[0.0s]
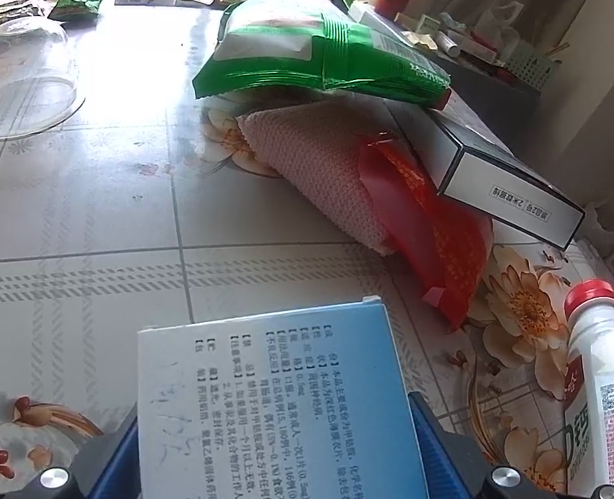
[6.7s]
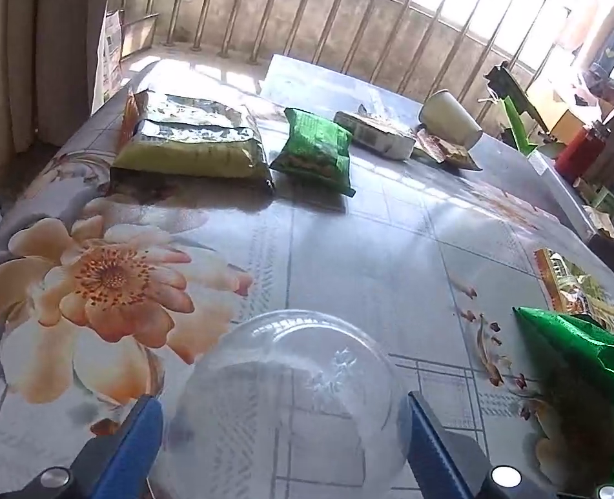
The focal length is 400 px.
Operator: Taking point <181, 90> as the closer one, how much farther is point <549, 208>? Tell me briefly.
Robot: Something like 265 millimetres.
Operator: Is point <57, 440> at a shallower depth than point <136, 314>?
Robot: Yes.
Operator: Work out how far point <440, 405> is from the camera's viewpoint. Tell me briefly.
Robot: Point <440, 405> sits about 164 millimetres away.
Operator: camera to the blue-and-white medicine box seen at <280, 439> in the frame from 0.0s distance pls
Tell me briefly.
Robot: Depth: 83 millimetres.
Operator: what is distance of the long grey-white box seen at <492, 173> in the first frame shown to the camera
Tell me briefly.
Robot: Estimated at 153 millimetres.
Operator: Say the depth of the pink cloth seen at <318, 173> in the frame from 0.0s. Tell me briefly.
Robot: It's 189 millimetres away.
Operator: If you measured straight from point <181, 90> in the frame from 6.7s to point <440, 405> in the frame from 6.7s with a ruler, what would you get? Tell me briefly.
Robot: Just about 269 millimetres.
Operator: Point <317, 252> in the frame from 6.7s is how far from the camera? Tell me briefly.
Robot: 211 millimetres from the camera.
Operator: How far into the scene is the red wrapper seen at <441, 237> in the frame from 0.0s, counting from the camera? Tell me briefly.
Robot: 171 millimetres or so.
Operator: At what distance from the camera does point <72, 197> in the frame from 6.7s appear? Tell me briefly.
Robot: Point <72, 197> in the frame from 6.7s sits about 180 millimetres away.
